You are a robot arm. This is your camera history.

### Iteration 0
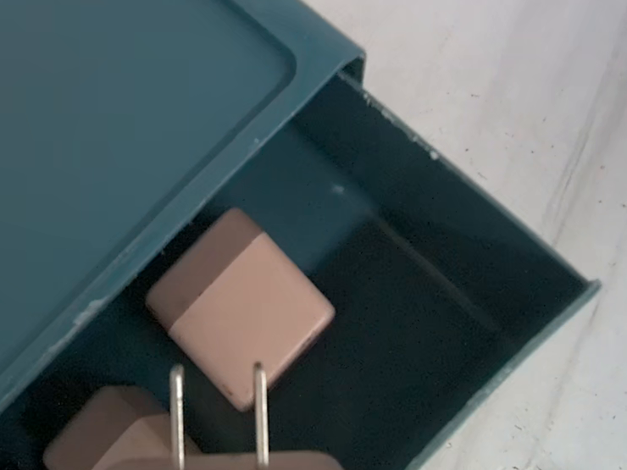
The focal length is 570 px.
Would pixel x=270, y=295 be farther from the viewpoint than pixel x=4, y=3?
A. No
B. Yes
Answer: B
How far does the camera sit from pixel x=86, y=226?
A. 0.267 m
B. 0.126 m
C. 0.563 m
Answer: B
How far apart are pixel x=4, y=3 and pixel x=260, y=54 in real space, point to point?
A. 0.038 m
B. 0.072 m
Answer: B
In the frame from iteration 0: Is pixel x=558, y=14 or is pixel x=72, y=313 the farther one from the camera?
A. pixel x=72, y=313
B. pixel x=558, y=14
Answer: B

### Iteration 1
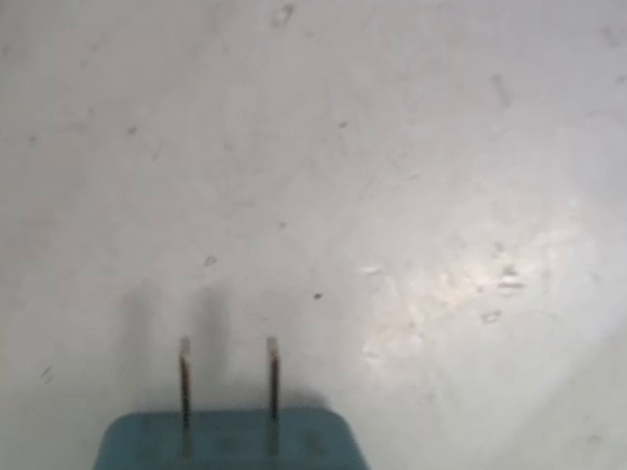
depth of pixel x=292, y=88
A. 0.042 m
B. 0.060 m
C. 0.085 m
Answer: C
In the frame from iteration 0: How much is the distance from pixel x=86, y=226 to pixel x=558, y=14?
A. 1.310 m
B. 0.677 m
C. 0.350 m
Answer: C
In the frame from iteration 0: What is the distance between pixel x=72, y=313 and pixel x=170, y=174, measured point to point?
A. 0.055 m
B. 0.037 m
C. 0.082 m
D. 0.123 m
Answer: B
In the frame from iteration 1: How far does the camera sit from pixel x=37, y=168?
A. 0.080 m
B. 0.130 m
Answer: A
